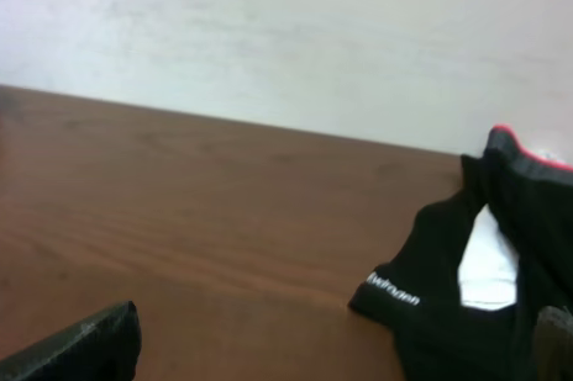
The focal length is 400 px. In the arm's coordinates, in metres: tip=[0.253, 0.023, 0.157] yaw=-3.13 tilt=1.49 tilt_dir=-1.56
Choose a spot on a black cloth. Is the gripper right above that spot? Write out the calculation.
Black cloth: at (563, 210)
Going straight down, the gripper lands: below the picture
Offset right in the picture ≈ 0.239 m
Offset up in the picture ≈ 0.285 m
Picture right, in the arm's axes = (cos(yaw), sin(yaw)) = (cos(-3.13), sin(-3.13)) = (-1.000, -0.012)
Picture up, in the arm's axes = (-sin(yaw), cos(yaw)) = (0.012, -1.000)
Move = offset right · picture right + offset up · picture up = 0.239 · (-1.000, -0.012) + 0.285 · (0.012, -1.000) = (-0.236, -0.288) m
Target = tip + move = (0.253, 0.023) + (-0.236, -0.288) = (0.017, -0.265) m
Length of the move = √((-0.236)² + (-0.288)²) = 0.372 m
Lined up (within 0.02 m)? 0.372 ≥ 0.02, so no
